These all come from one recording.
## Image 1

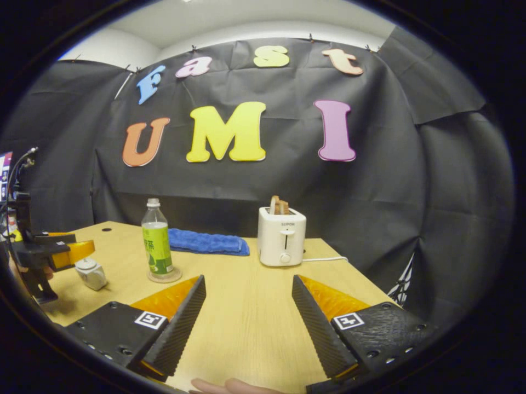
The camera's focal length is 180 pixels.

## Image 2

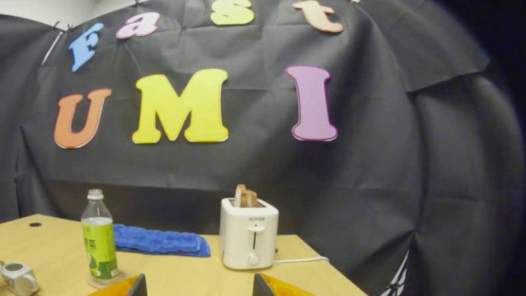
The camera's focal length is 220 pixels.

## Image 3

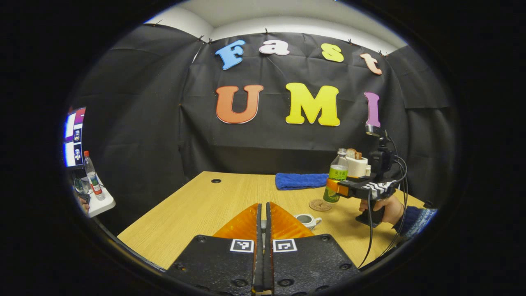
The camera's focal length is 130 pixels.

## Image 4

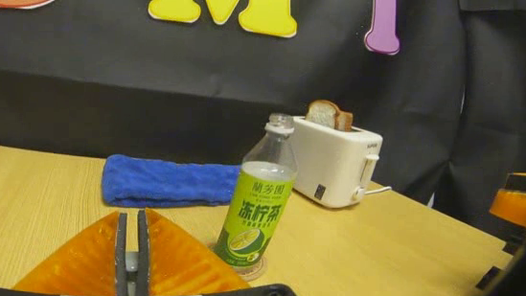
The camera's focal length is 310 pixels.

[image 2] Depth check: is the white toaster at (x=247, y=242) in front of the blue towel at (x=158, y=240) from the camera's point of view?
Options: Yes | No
Yes
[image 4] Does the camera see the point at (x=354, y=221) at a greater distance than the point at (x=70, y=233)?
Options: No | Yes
Yes
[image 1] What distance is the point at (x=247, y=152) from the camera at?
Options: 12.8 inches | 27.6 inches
27.6 inches
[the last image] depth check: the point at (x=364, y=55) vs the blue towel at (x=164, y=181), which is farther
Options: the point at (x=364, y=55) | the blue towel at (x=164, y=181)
the point at (x=364, y=55)
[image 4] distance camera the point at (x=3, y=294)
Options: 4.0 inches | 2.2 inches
2.2 inches
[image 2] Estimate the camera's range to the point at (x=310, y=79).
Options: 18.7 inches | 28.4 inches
28.4 inches
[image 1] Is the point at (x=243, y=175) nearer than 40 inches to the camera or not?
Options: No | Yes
Yes
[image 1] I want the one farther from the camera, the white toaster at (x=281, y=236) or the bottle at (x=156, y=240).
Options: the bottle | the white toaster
the white toaster
